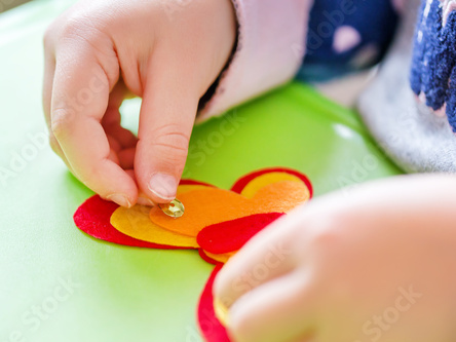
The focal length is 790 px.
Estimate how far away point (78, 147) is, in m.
0.26
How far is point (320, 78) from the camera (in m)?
0.35
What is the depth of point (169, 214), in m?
0.27
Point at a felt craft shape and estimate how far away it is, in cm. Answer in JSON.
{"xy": [201, 225], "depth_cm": 26.5}
